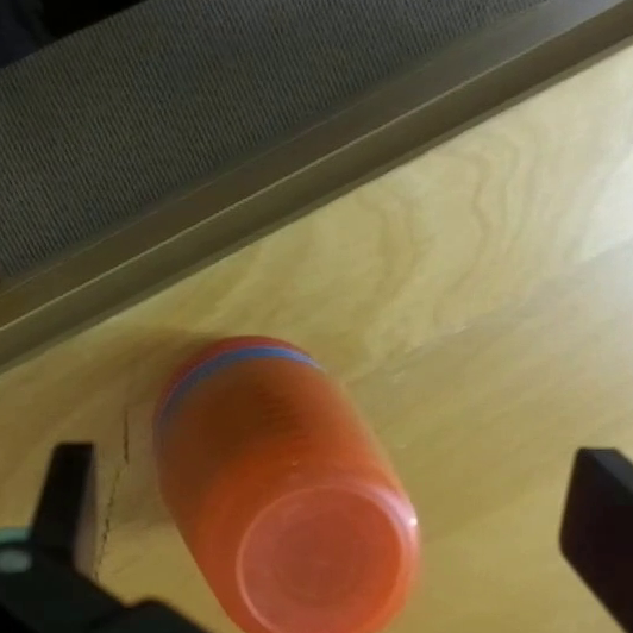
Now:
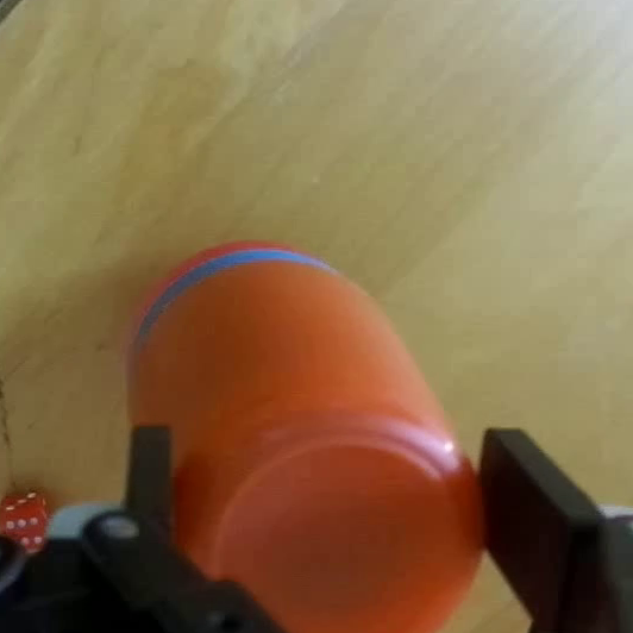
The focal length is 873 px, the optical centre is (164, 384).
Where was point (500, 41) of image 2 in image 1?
[569, 386]
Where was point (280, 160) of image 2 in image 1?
[383, 423]
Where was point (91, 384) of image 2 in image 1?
[180, 550]
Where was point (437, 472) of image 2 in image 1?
moved
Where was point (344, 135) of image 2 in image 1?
[436, 419]
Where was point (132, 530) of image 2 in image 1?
on the gripper
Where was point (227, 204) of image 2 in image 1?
hidden
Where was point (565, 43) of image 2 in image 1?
[614, 402]
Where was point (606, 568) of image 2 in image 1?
on the gripper
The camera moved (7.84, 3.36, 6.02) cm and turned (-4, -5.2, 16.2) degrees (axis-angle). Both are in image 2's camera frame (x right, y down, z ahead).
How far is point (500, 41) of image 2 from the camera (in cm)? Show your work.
Same point in image 1: (569, 386)
Lens distortion: small
Without the rotation = (569, 386) rotated by (4, 5.2, -16.2) degrees = (647, 193)
Shift in y = 193 - 41 = 152 px
Pixels from centre = 193 - 384 = -191 px
Depth = (focal length × move down - pixels from centre × move ahead) / shift = (873 × 3.36 - (-191) × 6.02) / 152 = (2933.28 - (-1149.82)) / 152 = 4083.1 / 152 = 26.9 cm
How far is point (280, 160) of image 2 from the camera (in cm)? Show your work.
Same point in image 1: (383, 423)
Lens distortion: small
Without the rotation = (383, 423) rotated by (4, 5.2, -16.2) degrees = (462, 287)
Shift in x = 462 - 280 = 182 px
Pixels from centre = 462 - 164 = 298 px
Depth = (focal length × move right - pixels from centre × move ahead) / shift = (873 × 7.84 - 298 × 6.02) / 182 = (6844.32 - 1793.96) / 182 = 5050.36 / 182 = 27.7 cm
